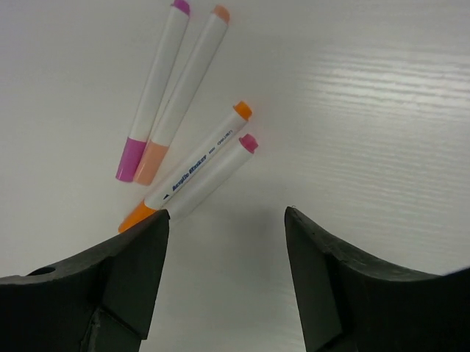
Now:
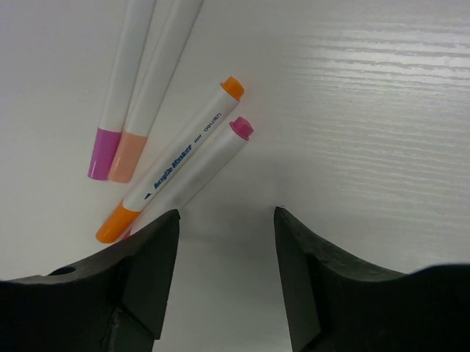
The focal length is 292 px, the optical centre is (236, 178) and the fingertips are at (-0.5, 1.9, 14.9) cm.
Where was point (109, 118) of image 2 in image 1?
[137, 130]
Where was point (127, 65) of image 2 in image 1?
[156, 88]
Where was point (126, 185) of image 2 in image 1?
[148, 187]
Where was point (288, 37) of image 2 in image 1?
[290, 72]
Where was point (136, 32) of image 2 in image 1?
[165, 61]
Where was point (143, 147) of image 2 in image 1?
[164, 155]
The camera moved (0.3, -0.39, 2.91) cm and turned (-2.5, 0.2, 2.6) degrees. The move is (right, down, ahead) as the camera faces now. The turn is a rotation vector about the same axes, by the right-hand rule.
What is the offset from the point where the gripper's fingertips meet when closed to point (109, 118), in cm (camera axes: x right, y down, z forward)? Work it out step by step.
Match in image 1: (137, 130)
Lens distortion: small
With the camera's turn undone = (137, 130) rotated by (2.5, -0.2, -2.6) degrees = (133, 121)
Shift in x = 133 − 109 = 24 px
Pixels from centre = 133 − 236 = -103 px
Depth = (focal length × move right − pixels from centre × move ahead) ÷ shift = (292 × 0.3 − (-103) × 2.91) ÷ 24 = (87.6 − (-299.73)) ÷ 24 = 387.33 ÷ 24 = 16.1 cm
Right of the camera = (x − centre x) × depth ÷ focal length = (109 − 236) × 16.1 ÷ 292 = -7.0 cm
Down from the camera = (y − centre y) × depth ÷ focal length = (118 − 178) × 16.1 ÷ 292 = -3.3 cm
From the fingertips = (right, down, depth) − fingertips = (-7.0, -3.3, 16.1) − (-0.5, 1.9, 14.9) = (-6.5, -5.2, 1.2) cm
If I closed now, would that point be between the fingertips? no
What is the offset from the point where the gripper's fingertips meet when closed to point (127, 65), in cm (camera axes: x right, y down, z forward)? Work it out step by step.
Match in image 1: (156, 88)
Lens distortion: small
With the camera's turn undone = (156, 88) rotated by (2.5, -0.2, -2.6) degrees = (149, 78)
Shift in x = 149 − 127 = 22 px
Pixels from centre = 149 − 236 = -87 px
Depth = (focal length × move right − pixels from centre × move ahead) ÷ shift = (292 × 0.3 − (-87) × 2.91) ÷ 22 = (87.6 − (-253.17)) ÷ 22 = 340.77 ÷ 22 = 15.5 cm
Right of the camera ≈ -5.9 cm
Down from the camera ≈ -6.1 cm
From the fingertips = (right, down, depth) − fingertips = (-5.9, -6.1, 15.5) − (-0.5, 1.9, 14.9) = (-5.4, -8.0, 0.6) cm
If I closed now, would that point be between the fingertips? no
